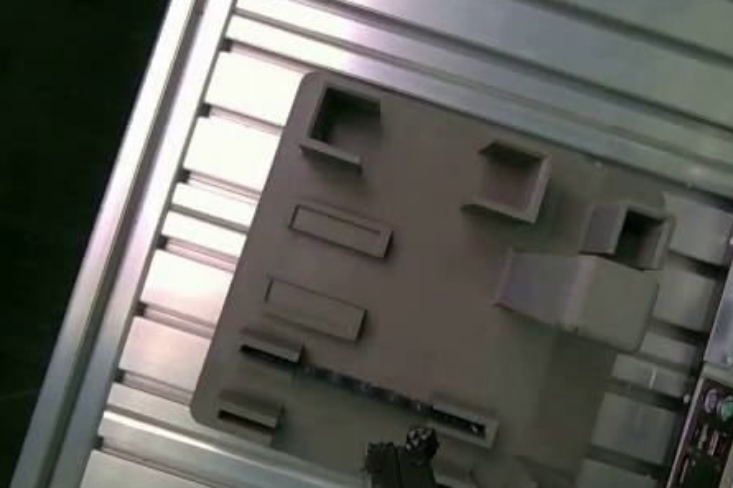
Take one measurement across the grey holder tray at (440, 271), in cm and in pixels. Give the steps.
True size ≈ 21.5 cm
Opposite edges: (248, 240), (611, 364)
Size in the image = √((611 − 248)² + (364 − 240)²) = 384 px
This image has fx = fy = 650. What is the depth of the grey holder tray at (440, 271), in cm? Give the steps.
Distance = focal length × true size / size in the image = 650 × 21.5 / 384 = 36.4 cm
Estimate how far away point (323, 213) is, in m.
0.355
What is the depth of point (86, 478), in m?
0.365
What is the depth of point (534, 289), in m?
0.292
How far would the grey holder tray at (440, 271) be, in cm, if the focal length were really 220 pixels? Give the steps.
Distance = focal length × true size / size in the image = 220 × 21.5 / 384 = 12.3 cm
